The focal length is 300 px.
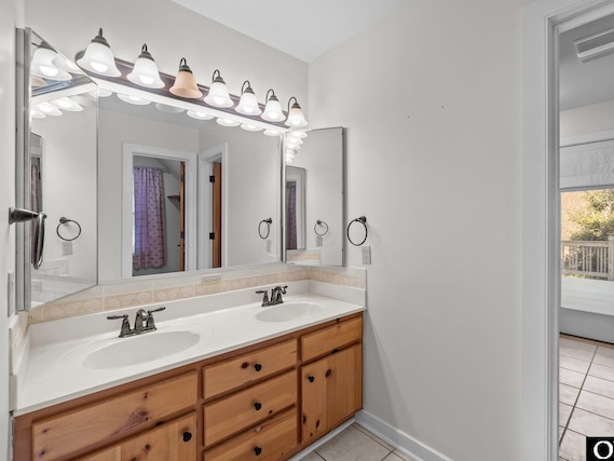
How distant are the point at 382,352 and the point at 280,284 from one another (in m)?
0.86

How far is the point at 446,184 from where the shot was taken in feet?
5.15

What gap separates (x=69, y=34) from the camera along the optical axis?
4.87 ft

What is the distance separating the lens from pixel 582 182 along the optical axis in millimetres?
3101

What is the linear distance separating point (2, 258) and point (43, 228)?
0.40 metres

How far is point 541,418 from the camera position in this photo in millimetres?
1238

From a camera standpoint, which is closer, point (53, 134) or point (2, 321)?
point (2, 321)

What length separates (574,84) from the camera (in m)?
2.60

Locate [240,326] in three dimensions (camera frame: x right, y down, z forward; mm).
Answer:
(-353, 513, 1629)

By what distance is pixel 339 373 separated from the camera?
1.85m

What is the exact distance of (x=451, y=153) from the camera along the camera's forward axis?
155cm

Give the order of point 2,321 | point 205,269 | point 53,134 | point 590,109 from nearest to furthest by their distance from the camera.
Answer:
1. point 2,321
2. point 53,134
3. point 205,269
4. point 590,109

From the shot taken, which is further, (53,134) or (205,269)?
(205,269)

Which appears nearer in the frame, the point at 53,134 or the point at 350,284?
the point at 53,134

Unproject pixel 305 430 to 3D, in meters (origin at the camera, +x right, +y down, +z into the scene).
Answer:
(0.00, 1.10, 1.67)

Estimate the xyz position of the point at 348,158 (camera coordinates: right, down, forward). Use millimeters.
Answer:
(288, -501, 2078)

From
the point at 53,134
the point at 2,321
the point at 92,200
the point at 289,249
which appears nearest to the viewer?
the point at 2,321

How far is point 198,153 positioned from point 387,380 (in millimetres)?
1826

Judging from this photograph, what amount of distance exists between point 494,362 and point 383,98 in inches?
62.0

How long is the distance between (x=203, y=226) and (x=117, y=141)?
63cm

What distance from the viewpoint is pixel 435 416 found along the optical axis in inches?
63.8

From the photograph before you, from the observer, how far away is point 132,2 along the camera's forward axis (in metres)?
1.63

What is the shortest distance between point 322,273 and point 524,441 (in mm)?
1454
